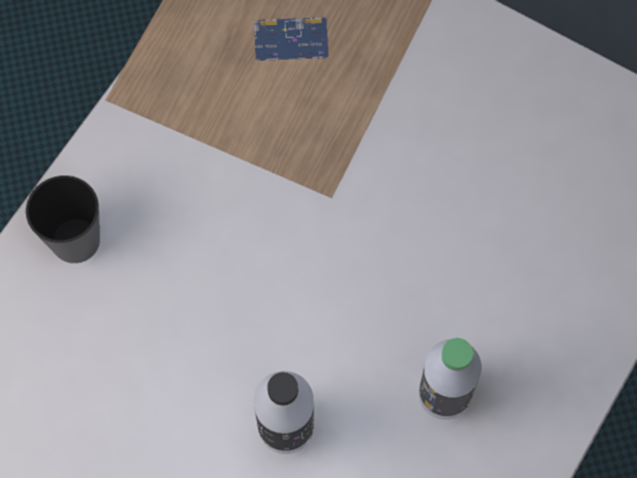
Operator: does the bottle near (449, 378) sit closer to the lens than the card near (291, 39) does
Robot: Yes
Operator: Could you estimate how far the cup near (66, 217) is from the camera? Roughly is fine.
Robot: 162 centimetres
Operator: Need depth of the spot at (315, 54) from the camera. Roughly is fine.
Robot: 171 centimetres
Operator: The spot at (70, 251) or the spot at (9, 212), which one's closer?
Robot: The spot at (70, 251)
